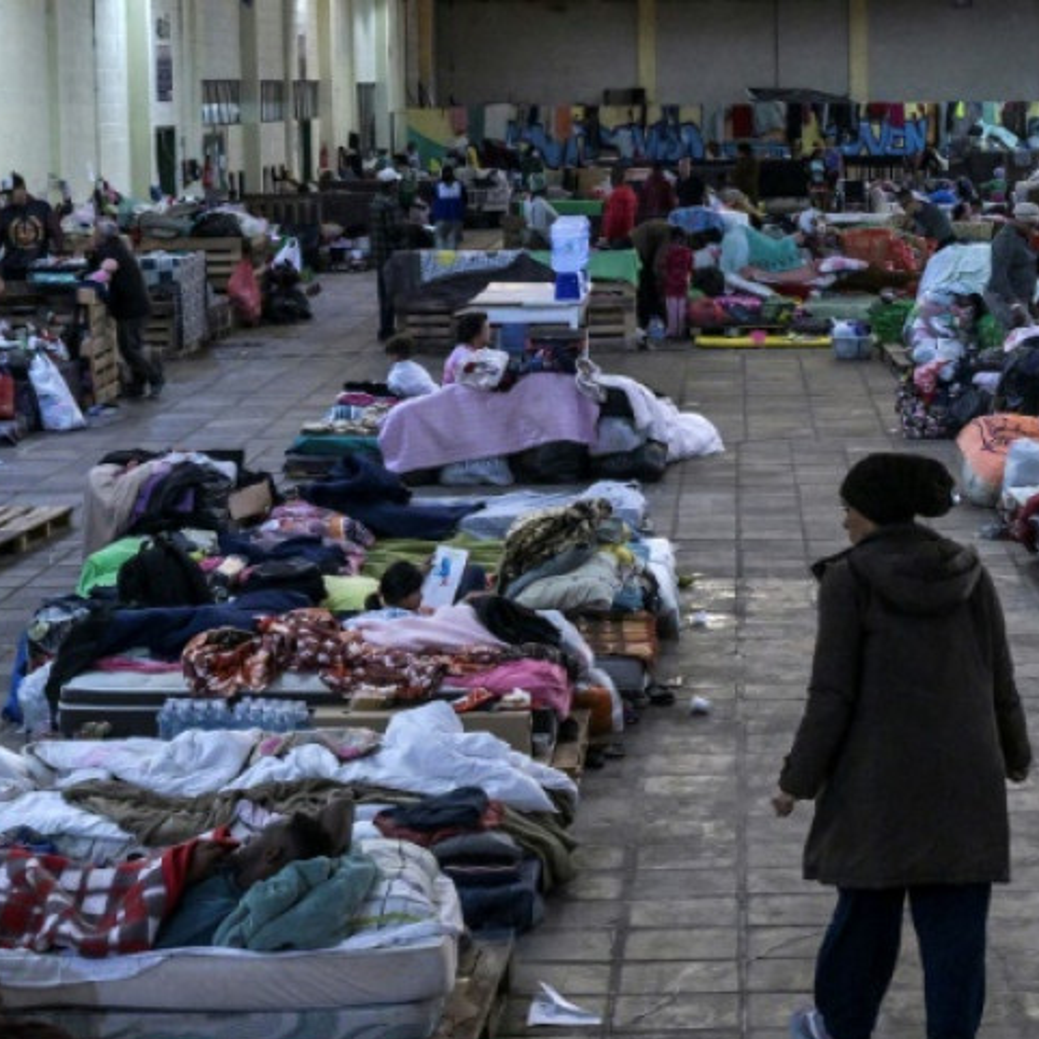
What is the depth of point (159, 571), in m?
10.98
